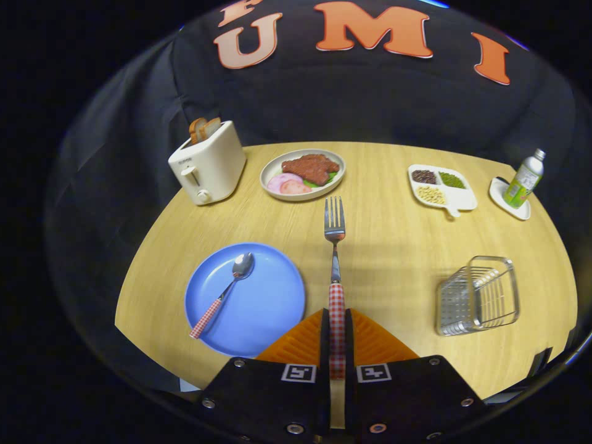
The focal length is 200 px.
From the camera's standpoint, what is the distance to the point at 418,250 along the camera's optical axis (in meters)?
0.286

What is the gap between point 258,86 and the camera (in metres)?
0.573

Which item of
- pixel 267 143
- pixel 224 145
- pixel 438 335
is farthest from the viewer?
pixel 267 143

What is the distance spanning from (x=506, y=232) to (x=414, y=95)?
0.535m

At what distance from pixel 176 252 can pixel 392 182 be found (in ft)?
1.737

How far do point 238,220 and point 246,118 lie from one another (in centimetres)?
56.7

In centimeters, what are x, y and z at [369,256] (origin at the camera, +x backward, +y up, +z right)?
(-30.2, -6.4, 11.6)

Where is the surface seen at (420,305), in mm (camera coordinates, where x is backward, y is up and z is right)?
(-224, -138, 171)

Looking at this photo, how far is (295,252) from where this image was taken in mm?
341

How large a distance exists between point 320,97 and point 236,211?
0.508 m

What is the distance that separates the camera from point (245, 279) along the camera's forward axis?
317 mm

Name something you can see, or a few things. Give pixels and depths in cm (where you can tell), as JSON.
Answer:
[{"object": "steel fork", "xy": [334, 246]}, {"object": "green bottle", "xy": [525, 179]}, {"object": "wire cutlery holder", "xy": [477, 296]}, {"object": "round table", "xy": [388, 246], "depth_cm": 30.7}, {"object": "cream toaster", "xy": [208, 163], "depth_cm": 38.9}, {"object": "blue plate", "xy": [271, 308], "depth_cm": 27.2}]

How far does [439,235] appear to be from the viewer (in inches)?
11.61

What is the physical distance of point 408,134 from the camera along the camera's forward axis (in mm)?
563

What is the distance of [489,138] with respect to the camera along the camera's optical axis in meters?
0.407

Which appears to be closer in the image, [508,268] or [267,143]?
[508,268]

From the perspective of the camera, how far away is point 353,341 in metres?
0.088

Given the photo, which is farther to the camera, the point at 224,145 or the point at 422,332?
the point at 224,145
